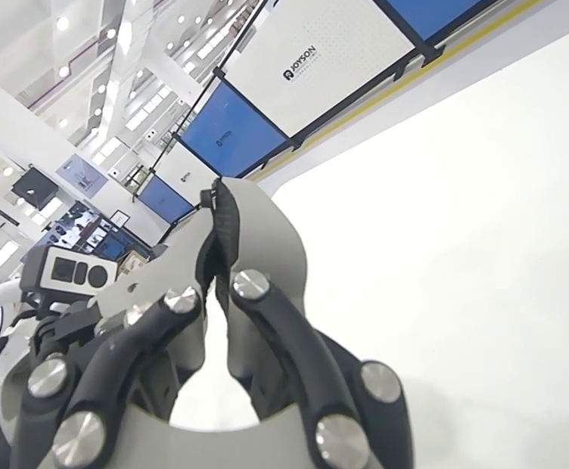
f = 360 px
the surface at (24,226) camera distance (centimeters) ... 555.3
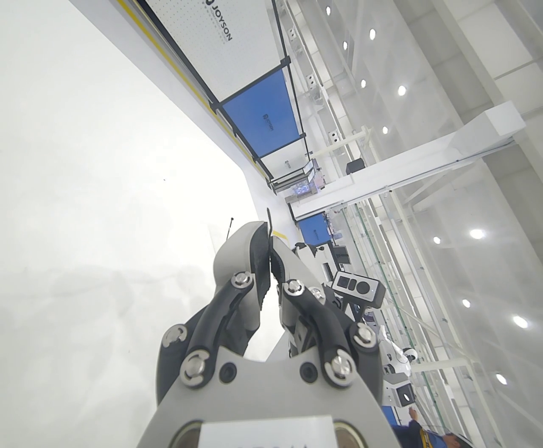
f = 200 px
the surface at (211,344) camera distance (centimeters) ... 7.0
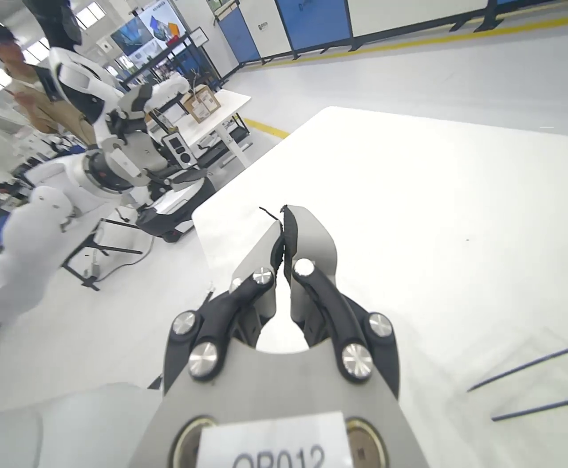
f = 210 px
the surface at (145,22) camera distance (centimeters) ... 353.4
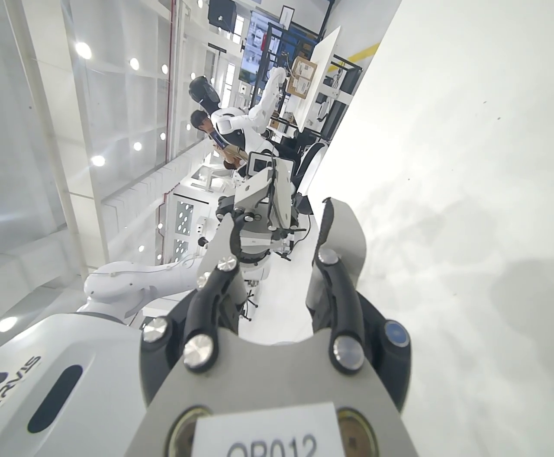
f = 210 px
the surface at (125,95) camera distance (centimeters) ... 382.0
